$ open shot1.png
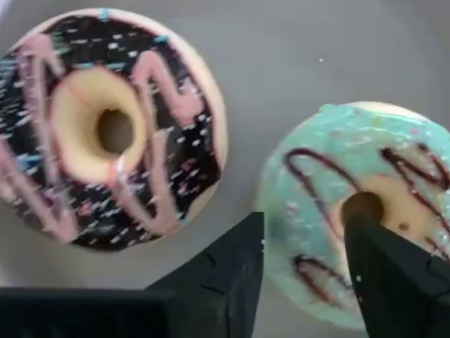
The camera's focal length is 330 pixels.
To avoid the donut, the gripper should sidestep right.
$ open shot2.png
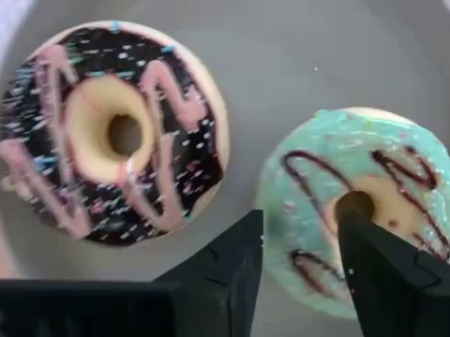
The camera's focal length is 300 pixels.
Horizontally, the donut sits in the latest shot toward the left.
